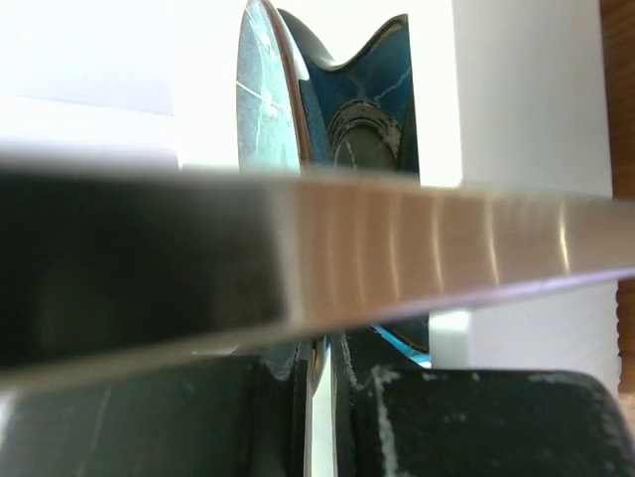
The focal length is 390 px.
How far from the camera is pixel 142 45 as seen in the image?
1.645 ft

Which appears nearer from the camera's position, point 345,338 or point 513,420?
point 513,420

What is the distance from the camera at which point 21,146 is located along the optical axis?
0.598 m

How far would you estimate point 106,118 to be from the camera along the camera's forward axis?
2.178 ft

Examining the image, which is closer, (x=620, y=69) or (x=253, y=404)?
(x=253, y=404)

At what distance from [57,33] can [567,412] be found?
0.613m

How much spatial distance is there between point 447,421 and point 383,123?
199mm

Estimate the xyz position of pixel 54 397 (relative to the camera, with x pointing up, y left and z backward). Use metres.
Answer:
(-0.013, 0.023, -0.033)

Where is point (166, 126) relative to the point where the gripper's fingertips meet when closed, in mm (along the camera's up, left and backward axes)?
(236, 294, -569)

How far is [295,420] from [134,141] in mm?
744

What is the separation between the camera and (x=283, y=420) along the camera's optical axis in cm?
5.3

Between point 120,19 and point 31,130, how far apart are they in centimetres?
28.4

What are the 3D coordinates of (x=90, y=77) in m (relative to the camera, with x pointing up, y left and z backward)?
(0.245, 0.343, -0.564)

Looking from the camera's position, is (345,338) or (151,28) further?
(151,28)

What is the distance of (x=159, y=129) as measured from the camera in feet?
2.333

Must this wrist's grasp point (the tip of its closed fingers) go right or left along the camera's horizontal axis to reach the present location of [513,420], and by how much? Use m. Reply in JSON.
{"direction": "right", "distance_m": 0.016}

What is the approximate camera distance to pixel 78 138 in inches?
25.21

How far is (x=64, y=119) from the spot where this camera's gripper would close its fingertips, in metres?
0.679

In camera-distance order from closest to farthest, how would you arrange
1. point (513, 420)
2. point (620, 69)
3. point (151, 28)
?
point (513, 420), point (620, 69), point (151, 28)

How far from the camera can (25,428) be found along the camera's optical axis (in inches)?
1.21

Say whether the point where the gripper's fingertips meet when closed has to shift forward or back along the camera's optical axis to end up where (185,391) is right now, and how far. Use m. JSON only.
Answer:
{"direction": "back", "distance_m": 0.117}

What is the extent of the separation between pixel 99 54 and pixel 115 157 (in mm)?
197

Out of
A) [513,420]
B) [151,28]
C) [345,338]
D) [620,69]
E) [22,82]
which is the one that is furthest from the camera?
[22,82]

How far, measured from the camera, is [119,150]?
67.4 cm

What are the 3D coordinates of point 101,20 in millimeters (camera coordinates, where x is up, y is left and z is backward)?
(261, 261, -450)

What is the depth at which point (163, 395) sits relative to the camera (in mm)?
32

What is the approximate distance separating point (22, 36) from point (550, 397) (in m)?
0.635
